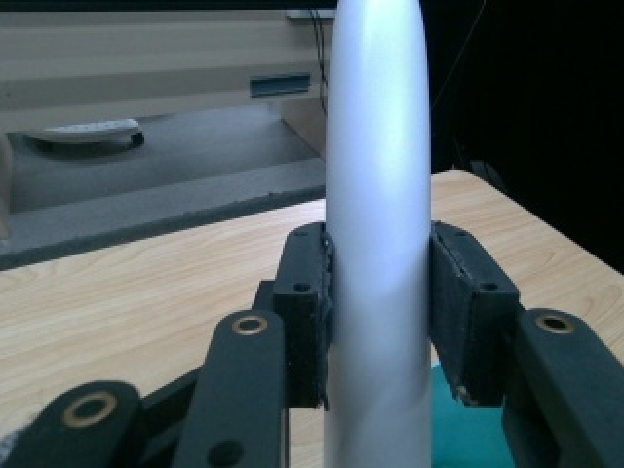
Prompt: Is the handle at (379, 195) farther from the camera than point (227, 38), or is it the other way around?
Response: point (227, 38)

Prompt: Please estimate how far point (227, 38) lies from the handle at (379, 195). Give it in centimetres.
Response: 128.8 centimetres

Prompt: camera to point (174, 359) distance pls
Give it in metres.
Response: 0.305 metres

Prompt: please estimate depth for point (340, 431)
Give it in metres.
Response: 0.094 metres

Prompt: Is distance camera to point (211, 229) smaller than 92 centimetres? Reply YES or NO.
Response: YES

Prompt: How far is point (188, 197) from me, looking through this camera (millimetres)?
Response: 1454 millimetres

